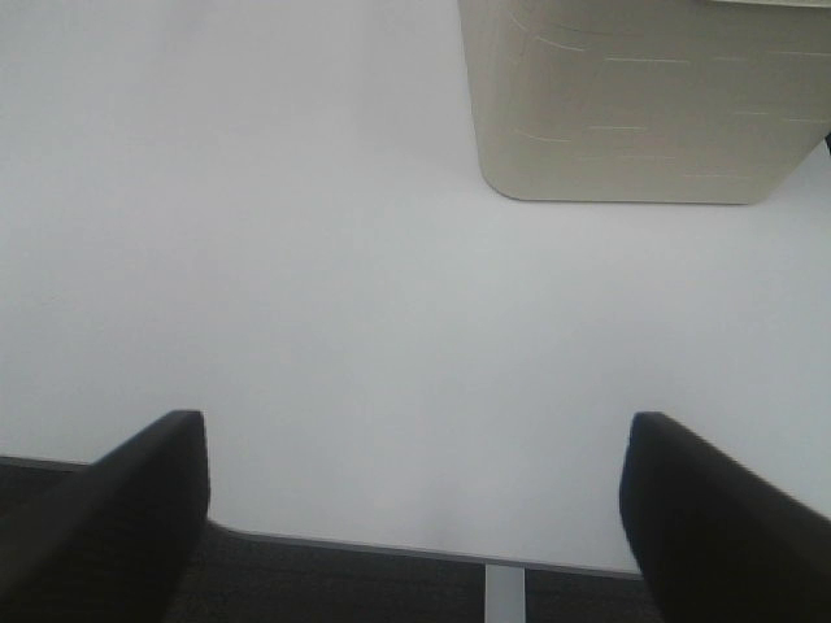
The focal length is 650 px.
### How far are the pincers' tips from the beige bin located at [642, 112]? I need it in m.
0.317 m.

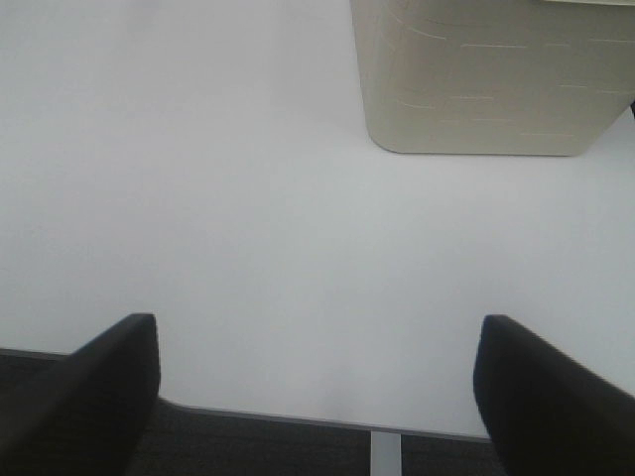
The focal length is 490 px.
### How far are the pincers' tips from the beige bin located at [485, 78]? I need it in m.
0.311 m.

